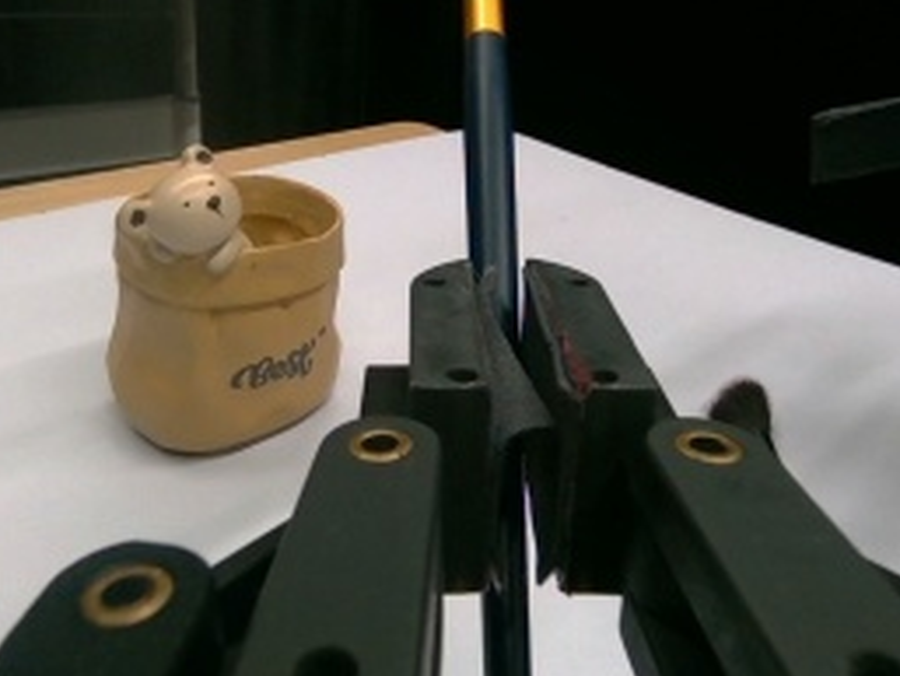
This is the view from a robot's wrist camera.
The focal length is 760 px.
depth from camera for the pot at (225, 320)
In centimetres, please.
24.4 cm
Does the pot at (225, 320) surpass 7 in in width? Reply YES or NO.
NO
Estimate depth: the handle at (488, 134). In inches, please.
4.1 in
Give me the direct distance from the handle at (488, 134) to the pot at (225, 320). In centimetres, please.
16.1 cm
